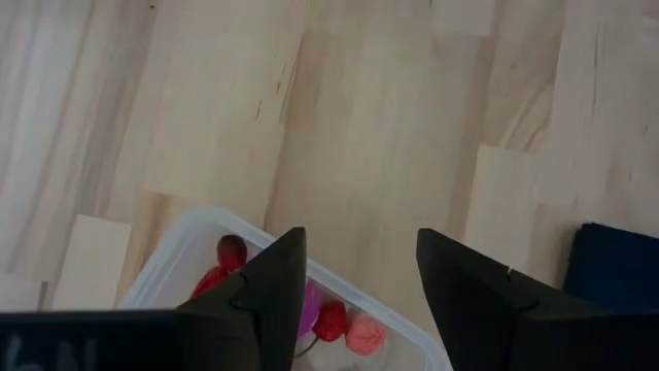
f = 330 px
> Tell me the distance from the viewpoint to pixel (547,245).
It's about 0.232m away.
> Under 0.1m from the camera, pixel (518,161)? Yes or no?
no
> Give the depth of pixel (633,61) relative to the camera.
0.244m or so.
> Camera-wise, pixel (289,350) or pixel (489,112), which is closer?
Pixel (289,350), I think.
> 0.1m: is pixel (388,115) farther than that from the camera? Yes or no?
yes
> Pixel (388,115) to pixel (518,161), how far?
My estimate is 0.098m.
